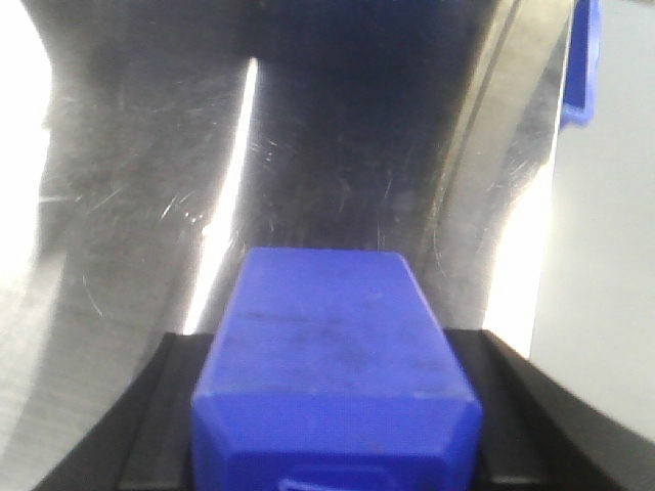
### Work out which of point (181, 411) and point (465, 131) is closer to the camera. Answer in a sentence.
That's point (181, 411).

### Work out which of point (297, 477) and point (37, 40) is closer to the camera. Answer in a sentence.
That's point (297, 477).

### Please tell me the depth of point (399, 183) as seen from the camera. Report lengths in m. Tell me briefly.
About 0.314 m from the camera.

